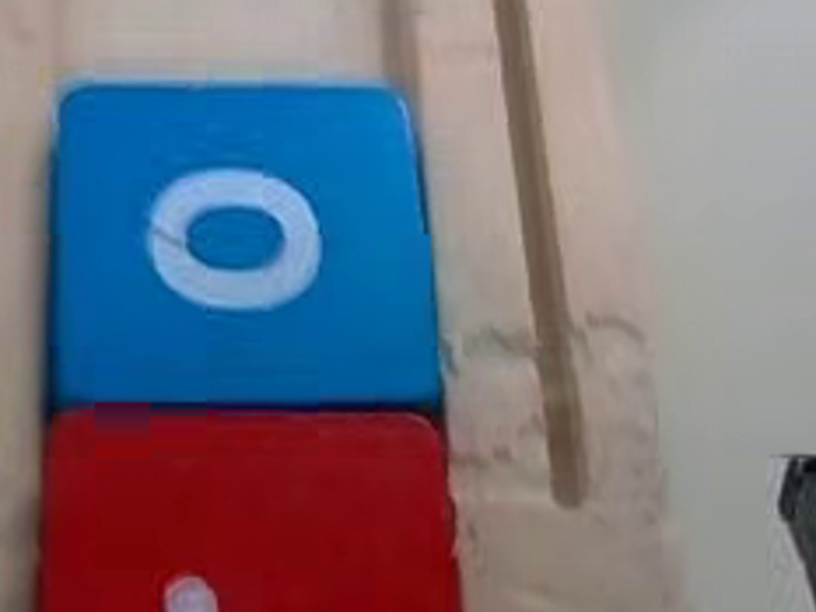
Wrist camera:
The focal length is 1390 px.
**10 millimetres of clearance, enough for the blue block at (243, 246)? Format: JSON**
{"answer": false}

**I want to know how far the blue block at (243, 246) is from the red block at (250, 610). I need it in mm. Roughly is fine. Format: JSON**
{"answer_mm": 30}

